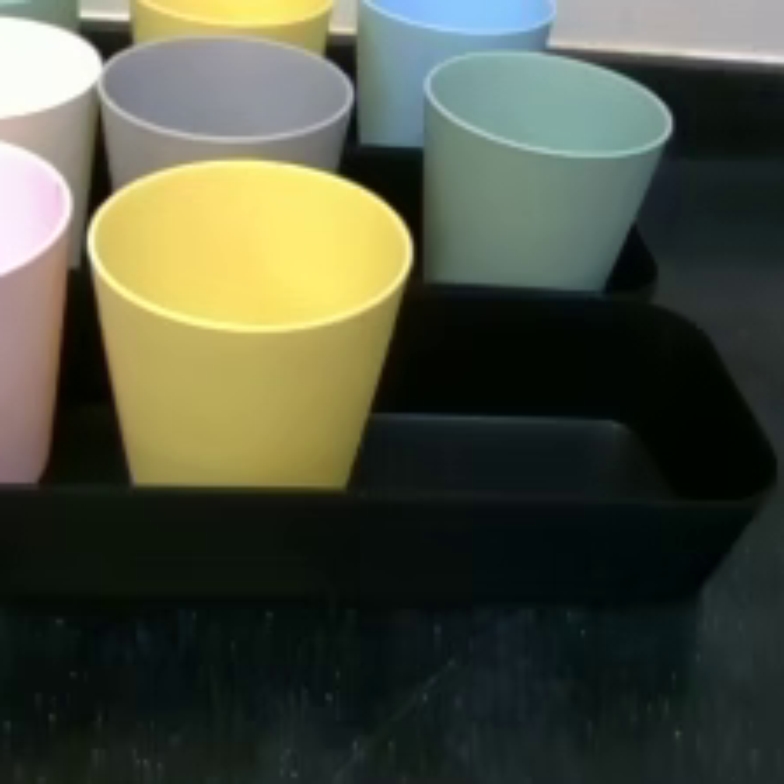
**Question:** need width of the yellow cup near <246, 250>
Report lengths in inches.
**Answer:** 2.5

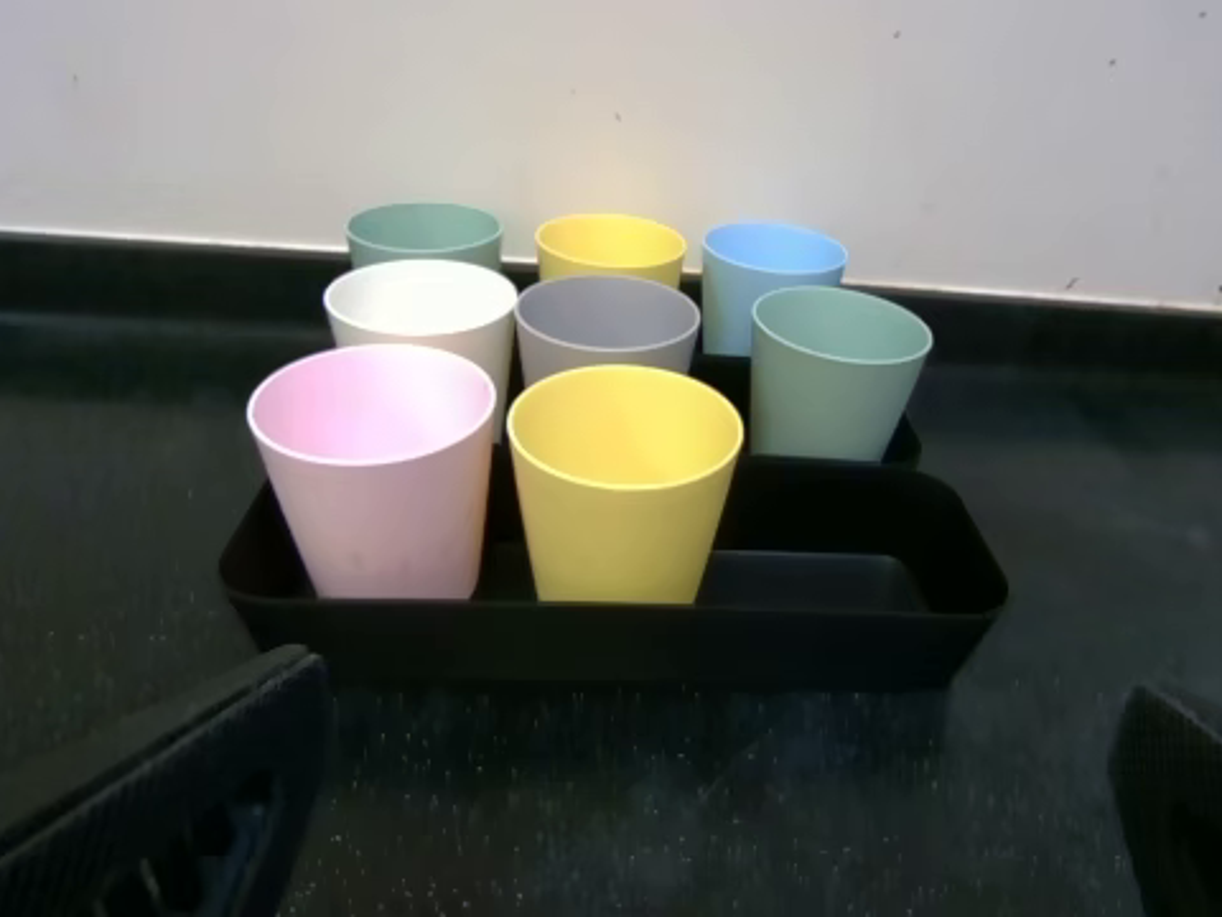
**Question:** need width of the pink cup near <372, 416>
Report lengths in inches.
**Answer:** 2.5

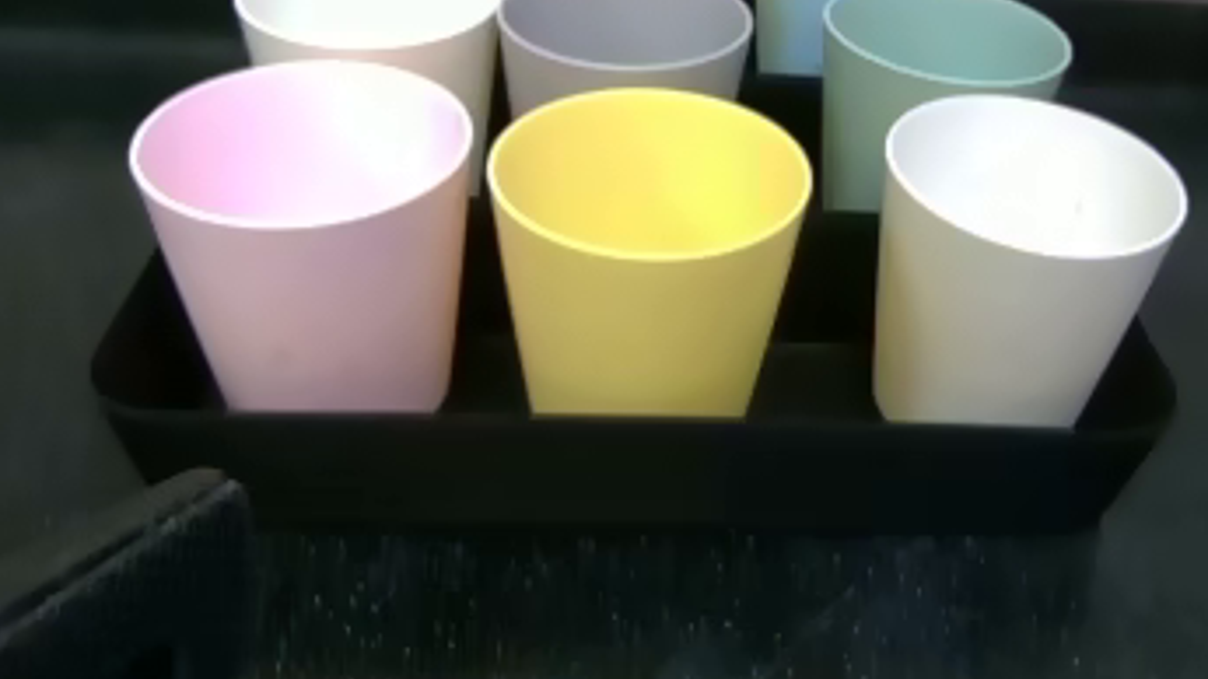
**Question:** need width of the white cup near <1034, 201>
Report lengths in inches.
**Answer:** 2.4

